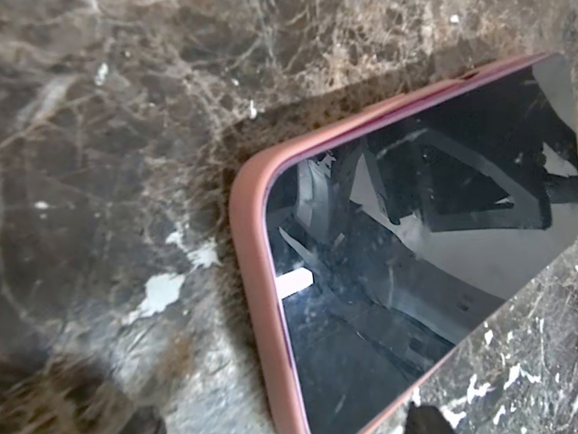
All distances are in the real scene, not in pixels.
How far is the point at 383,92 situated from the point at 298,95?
34 millimetres

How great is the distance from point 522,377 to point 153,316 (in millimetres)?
167

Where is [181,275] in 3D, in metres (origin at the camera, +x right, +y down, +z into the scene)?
(-0.024, 0.011, 0.111)

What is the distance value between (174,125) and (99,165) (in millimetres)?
18

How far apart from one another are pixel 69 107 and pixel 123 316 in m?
0.040

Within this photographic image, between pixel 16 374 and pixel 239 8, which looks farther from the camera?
pixel 239 8

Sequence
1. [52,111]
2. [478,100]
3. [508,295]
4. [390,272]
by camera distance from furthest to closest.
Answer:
[508,295] > [478,100] > [390,272] > [52,111]

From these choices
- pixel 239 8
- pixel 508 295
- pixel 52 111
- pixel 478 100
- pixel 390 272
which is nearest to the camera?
pixel 52 111

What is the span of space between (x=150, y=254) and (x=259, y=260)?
0.075 feet

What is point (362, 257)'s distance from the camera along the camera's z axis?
0.426ft

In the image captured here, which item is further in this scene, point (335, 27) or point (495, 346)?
point (495, 346)

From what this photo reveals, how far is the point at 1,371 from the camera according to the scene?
91mm

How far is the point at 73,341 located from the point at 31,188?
2.8 centimetres

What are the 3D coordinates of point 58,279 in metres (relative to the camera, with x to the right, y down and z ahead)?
(-0.043, 0.010, 0.095)

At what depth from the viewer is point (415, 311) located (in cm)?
14.6

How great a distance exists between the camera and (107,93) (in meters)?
0.097

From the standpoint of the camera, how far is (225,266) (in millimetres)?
118

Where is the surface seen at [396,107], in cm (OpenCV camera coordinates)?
(2.9, -2.8, 13.5)

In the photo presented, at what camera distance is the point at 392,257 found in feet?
0.451

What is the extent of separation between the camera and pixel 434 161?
14.6cm

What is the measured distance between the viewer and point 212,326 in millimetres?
117

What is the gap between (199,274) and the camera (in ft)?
0.374

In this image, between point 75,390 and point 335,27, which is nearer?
point 75,390
